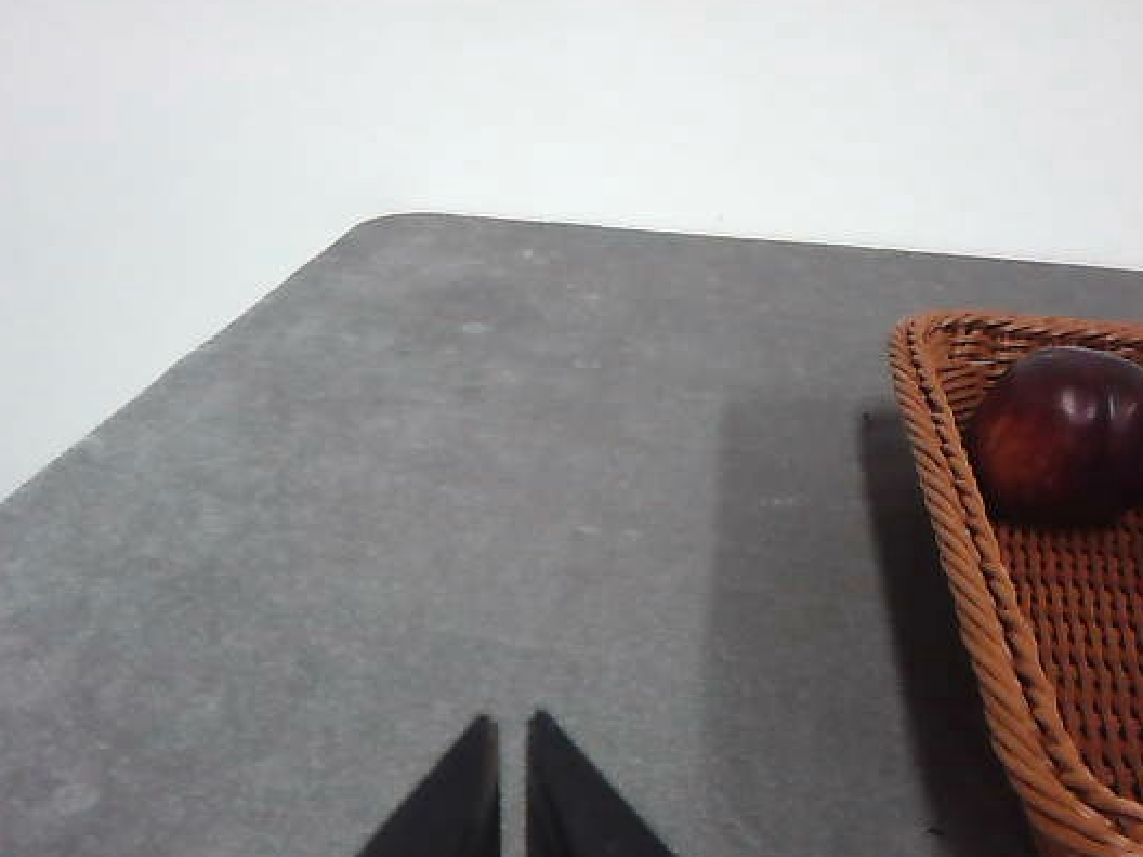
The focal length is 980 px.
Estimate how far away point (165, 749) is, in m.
0.276
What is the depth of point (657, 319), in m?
0.584
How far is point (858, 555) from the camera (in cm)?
36.7
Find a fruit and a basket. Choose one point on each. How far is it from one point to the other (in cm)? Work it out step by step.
Fruit: at (1068, 425), depth ≈ 33.5 cm
Basket: at (1076, 613), depth ≈ 32.3 cm
Gap across the image ≈ 6.3 cm
Depth gap = 33.5 − 32.3 = 1.2 cm
Total distance = √(gap across the image² + depth gap²) = √(6.3² + 1.2²) = 6.4 cm
